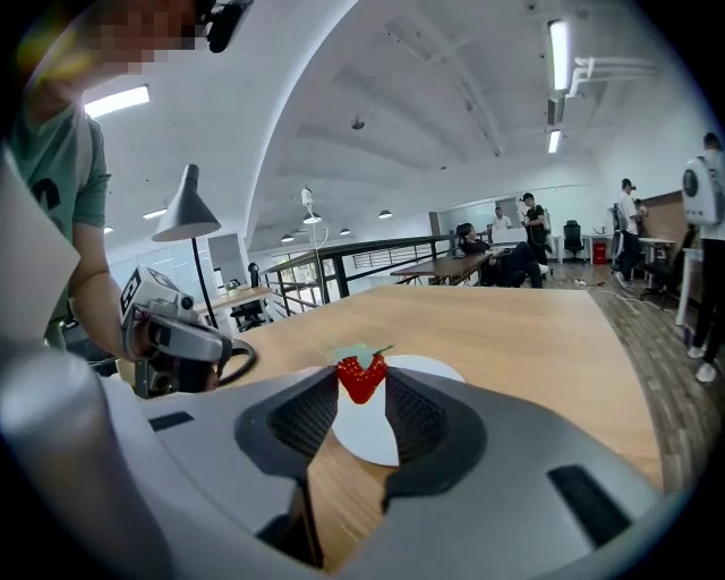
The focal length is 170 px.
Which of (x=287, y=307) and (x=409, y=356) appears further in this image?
(x=287, y=307)

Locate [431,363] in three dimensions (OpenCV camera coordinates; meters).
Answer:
(0.093, 0.106, 0.211)

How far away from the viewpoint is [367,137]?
3195 millimetres

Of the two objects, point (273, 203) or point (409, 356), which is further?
point (273, 203)

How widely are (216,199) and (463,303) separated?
5902mm

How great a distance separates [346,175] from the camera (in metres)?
4.802

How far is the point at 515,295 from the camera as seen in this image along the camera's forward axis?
35.9 cm

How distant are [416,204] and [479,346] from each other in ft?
22.432

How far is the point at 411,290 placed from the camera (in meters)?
0.622

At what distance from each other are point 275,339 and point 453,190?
6784 millimetres

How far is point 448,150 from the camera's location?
3.794 meters

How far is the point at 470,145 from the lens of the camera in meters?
3.424

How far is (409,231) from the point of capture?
247.95 inches

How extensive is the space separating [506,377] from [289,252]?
7.593 metres

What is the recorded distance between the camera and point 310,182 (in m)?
4.828

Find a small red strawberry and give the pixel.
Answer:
(363, 375)

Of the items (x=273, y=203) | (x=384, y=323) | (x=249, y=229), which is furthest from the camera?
(x=273, y=203)

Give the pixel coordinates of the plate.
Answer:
(365, 432)

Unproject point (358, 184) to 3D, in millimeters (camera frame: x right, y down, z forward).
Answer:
(-130, -3630, 5611)
